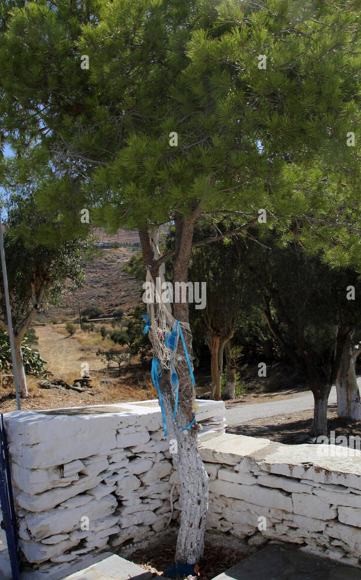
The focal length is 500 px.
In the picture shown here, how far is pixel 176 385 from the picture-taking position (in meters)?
3.74

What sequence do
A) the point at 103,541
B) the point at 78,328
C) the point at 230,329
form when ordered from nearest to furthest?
the point at 103,541, the point at 230,329, the point at 78,328

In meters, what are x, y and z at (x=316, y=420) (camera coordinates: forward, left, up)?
(11.89, -3.29, -3.15)

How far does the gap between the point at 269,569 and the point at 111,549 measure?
1.23 m

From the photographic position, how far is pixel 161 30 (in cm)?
356

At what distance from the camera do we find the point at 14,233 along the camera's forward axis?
13.5ft

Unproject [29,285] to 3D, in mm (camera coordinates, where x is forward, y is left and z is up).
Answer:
(14645, 4467, 113)

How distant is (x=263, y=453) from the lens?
12.9 feet

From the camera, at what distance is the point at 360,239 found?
3971 millimetres

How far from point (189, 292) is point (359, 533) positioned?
221 centimetres

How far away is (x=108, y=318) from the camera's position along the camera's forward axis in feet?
129

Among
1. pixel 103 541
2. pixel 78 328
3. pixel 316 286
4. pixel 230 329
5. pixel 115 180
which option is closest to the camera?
pixel 115 180

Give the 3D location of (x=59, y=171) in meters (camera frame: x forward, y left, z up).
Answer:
(3.79, 0.91, 0.89)

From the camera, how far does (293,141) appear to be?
3.19 m

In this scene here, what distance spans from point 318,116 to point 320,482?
95.5 inches

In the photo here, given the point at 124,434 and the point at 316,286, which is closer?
the point at 124,434

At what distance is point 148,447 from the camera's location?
4093 mm

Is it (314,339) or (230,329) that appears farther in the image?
(230,329)

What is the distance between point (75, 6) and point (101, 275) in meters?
46.5

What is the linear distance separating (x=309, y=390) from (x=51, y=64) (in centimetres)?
2077

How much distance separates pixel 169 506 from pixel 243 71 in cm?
344

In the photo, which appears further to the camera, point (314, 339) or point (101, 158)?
point (314, 339)

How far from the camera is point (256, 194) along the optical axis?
3.12 metres
